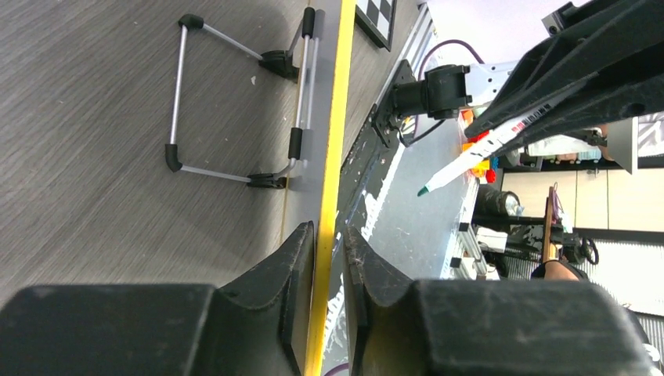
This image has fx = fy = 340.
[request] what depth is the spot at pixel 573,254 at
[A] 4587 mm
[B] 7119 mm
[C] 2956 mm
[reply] [C] 2956 mm
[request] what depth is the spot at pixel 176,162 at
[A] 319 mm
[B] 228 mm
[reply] [A] 319 mm
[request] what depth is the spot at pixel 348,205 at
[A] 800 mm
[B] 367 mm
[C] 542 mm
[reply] [C] 542 mm
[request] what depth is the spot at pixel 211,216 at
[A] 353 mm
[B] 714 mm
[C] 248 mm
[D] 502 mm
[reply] [A] 353 mm
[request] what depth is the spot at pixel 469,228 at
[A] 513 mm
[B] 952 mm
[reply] [B] 952 mm
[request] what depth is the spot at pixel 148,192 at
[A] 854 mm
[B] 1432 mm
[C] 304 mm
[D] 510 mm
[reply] [C] 304 mm
